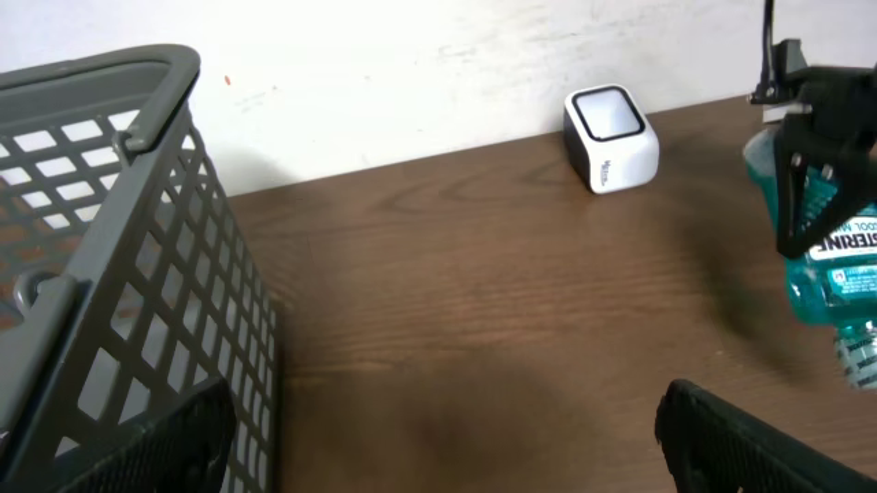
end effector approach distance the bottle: 6.7 inches
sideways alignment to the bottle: 9.7 inches right
